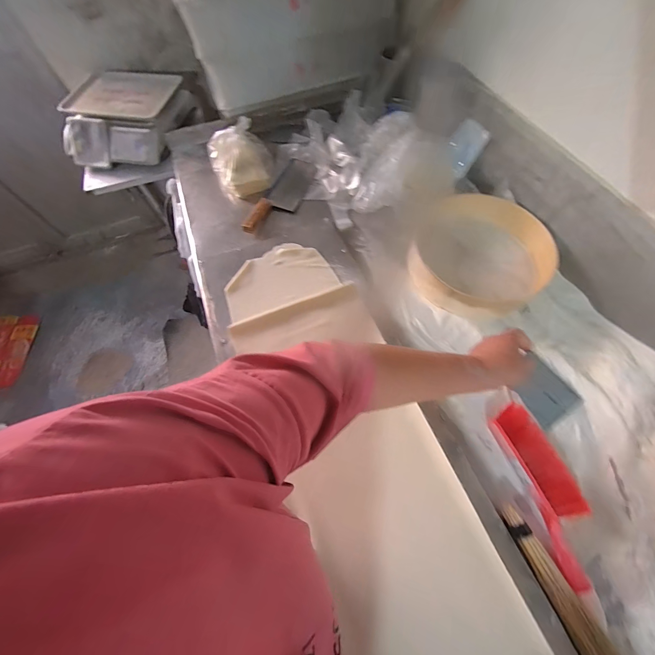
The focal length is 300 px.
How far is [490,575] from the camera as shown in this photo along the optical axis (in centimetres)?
40.5

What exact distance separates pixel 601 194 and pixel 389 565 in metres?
0.738

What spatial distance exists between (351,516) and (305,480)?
0.084 meters

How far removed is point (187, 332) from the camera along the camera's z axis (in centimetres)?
154.4

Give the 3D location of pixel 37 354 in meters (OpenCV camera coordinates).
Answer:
(-1.558, 0.143, 1.602)

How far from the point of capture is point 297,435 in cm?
22.2

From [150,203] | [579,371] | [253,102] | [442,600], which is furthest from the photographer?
[150,203]

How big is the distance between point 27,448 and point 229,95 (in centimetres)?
115.4

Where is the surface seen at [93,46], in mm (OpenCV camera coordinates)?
(-857, -1031, 1095)

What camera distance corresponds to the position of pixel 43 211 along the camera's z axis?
1.557m

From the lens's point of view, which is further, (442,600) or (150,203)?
(150,203)

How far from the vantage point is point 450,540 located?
1.374ft

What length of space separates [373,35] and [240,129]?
0.496 m

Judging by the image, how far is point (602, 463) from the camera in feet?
1.762

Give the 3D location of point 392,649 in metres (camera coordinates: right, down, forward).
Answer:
(0.081, 0.403, 0.373)

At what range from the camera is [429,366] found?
35.0 cm

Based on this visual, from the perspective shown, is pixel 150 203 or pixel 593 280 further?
pixel 150 203

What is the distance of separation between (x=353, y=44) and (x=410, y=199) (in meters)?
0.540

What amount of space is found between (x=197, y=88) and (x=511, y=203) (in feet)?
4.152

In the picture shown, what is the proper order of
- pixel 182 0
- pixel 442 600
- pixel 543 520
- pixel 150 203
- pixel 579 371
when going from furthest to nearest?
1. pixel 150 203
2. pixel 182 0
3. pixel 579 371
4. pixel 543 520
5. pixel 442 600

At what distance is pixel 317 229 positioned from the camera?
755mm

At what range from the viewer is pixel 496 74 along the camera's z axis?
0.687 meters

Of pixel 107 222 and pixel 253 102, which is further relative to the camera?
pixel 107 222
